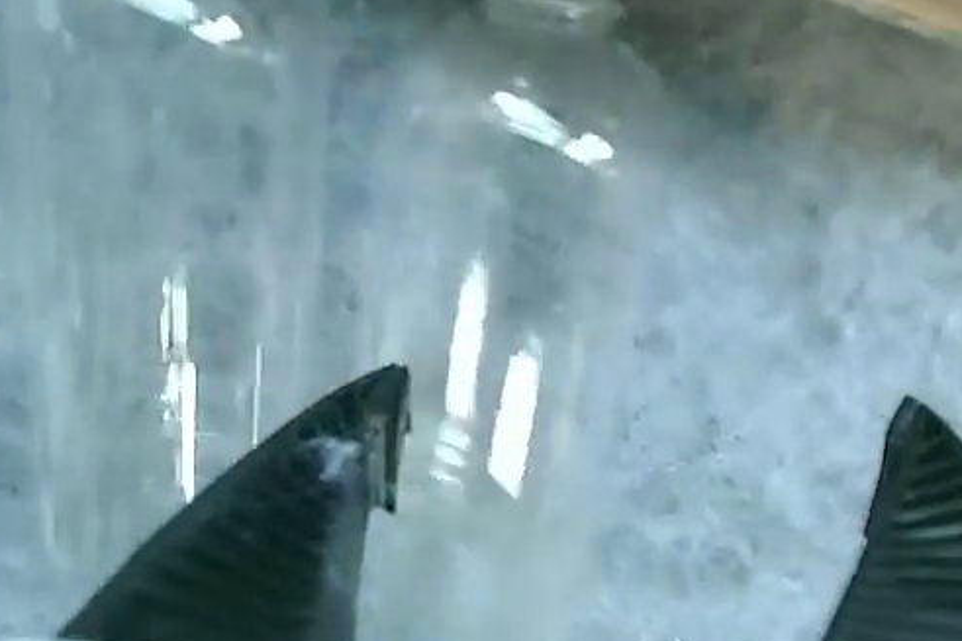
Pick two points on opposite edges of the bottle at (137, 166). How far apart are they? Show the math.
Real size ≈ 4.8 cm
Endpoints: (22, 166), (320, 166)
Apparent size = 320 - 22 = 298 px
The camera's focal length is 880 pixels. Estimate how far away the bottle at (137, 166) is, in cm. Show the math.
Depth = focal length · real size / apparent size = 880 · 4.8 / 298 = 14.2 cm
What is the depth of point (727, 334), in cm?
14.9
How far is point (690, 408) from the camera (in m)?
0.15
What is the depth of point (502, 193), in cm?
14.2
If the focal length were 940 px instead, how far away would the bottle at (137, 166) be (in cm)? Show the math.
Depth = focal length · real size / apparent size = 940 · 4.8 / 298 = 15.1 cm
